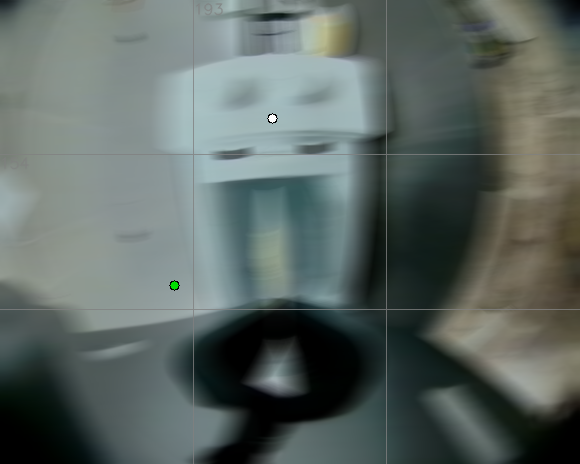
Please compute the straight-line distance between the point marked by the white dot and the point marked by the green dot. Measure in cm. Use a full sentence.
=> From the point marked by the white dot to the point marked by the green dot it is 295.1 centimeters.
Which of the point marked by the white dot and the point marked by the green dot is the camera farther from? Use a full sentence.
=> As for the point marked by the white dot and the point marked by the green dot, the farther away is the point marked by the green dot.
